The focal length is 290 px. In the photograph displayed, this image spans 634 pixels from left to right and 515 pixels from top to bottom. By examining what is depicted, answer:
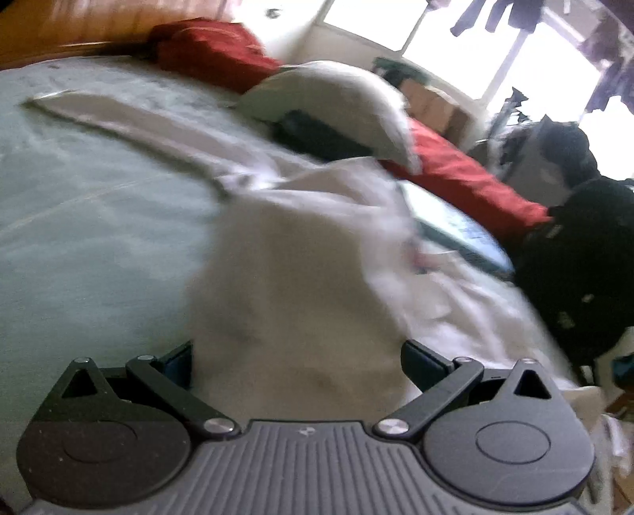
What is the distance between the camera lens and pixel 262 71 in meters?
0.699

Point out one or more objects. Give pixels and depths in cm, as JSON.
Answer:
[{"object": "white garment", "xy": [301, 277], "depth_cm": 12.3}]

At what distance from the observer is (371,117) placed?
57.9cm

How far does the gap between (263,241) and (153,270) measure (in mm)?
107

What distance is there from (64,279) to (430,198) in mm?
629

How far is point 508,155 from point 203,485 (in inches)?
77.11

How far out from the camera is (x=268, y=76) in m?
0.701

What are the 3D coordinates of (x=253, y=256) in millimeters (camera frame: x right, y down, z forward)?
(-23, -6, 123)

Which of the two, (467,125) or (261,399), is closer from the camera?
(261,399)

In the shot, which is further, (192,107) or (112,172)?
(192,107)

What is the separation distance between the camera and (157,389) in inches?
2.70

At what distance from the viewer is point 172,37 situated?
0.686 metres

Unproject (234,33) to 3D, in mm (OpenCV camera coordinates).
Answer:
(-282, -935, 852)

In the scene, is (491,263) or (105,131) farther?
(491,263)

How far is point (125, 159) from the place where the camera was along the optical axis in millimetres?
264

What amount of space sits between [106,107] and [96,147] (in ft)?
0.365

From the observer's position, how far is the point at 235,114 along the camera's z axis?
557 mm

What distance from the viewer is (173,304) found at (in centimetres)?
17.3
